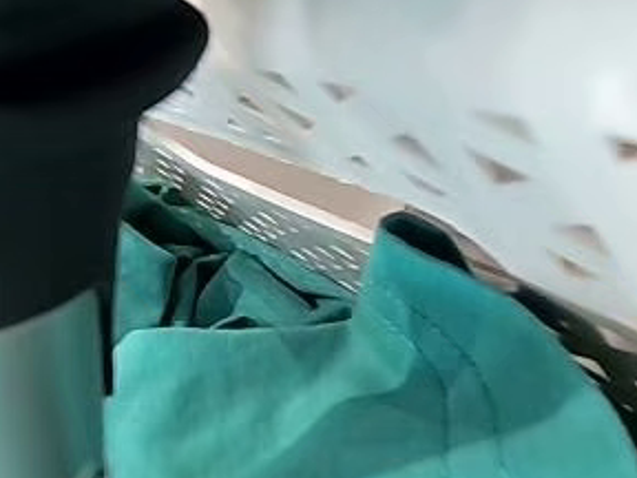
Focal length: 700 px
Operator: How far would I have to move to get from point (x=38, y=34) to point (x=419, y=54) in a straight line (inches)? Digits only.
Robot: 1.6
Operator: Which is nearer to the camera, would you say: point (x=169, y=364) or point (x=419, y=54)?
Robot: point (x=419, y=54)
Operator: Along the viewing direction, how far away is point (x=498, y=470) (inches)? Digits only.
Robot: 4.1
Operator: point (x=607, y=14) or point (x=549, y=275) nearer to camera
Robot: point (x=607, y=14)
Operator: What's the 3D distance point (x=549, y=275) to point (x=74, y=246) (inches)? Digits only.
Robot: 2.5
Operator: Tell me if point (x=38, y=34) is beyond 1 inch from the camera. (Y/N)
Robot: Y.
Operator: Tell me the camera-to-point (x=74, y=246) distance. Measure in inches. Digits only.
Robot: 3.3
